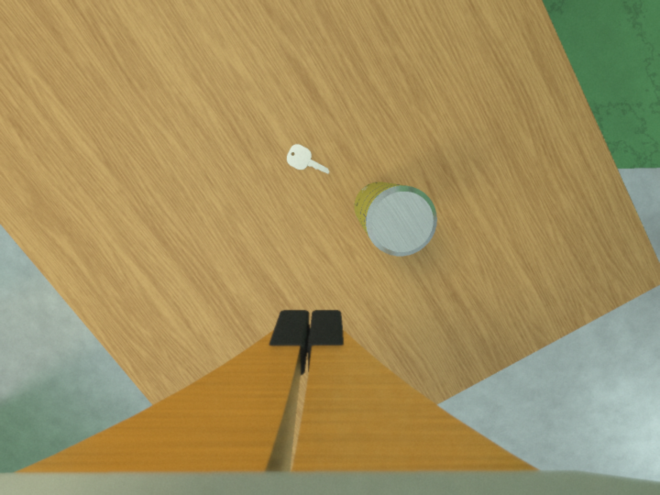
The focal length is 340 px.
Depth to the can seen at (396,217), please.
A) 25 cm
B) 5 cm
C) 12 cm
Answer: A)
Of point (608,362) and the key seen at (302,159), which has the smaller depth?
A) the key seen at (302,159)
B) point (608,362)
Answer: A)
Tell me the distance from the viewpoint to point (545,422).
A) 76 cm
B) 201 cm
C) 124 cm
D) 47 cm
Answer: C)
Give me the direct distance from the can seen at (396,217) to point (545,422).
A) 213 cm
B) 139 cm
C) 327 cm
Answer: B)
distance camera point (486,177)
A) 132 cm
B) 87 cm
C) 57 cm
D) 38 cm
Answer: D)
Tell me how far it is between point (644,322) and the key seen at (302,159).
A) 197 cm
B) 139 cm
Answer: B)
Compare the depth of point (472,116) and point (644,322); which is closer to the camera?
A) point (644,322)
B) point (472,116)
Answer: B)
